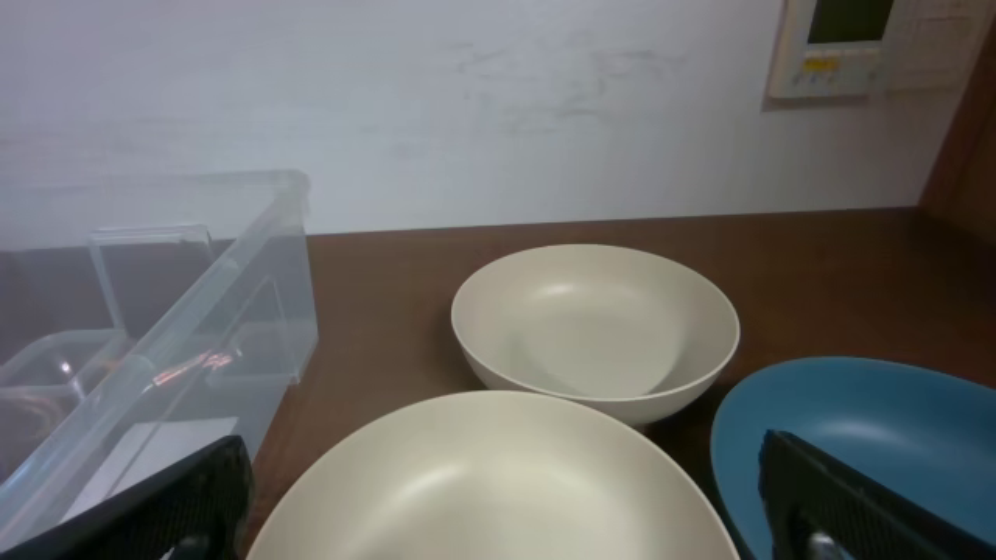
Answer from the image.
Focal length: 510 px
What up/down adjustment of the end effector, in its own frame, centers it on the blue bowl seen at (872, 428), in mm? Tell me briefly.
You'd move 140 mm down.
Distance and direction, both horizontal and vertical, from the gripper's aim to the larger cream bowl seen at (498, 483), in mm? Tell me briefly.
Shift it 2 mm right and 151 mm down.
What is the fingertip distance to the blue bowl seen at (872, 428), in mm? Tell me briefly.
319 mm in a straight line.
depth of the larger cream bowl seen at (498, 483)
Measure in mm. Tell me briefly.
Roughly 283 mm from the viewpoint.
